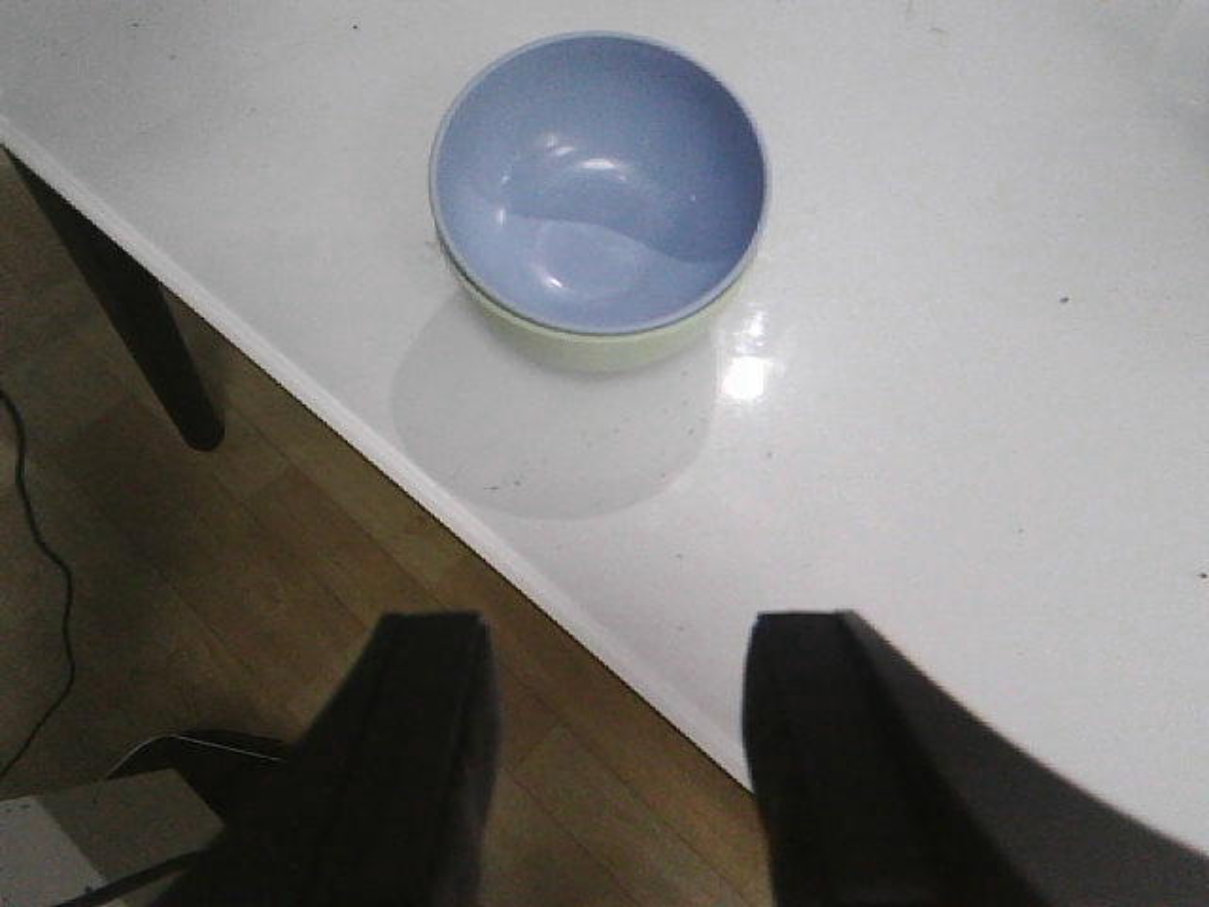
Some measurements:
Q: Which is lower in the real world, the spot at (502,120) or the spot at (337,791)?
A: spot at (502,120)
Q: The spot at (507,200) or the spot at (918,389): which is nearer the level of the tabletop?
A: spot at (918,389)
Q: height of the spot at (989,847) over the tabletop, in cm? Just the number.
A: 26.8
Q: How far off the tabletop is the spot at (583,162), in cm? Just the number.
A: 3.2
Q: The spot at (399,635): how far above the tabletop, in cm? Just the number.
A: 24.4
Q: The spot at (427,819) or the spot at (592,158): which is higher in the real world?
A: spot at (427,819)
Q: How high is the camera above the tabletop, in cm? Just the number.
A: 34.4
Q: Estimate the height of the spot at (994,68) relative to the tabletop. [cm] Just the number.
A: 0.0
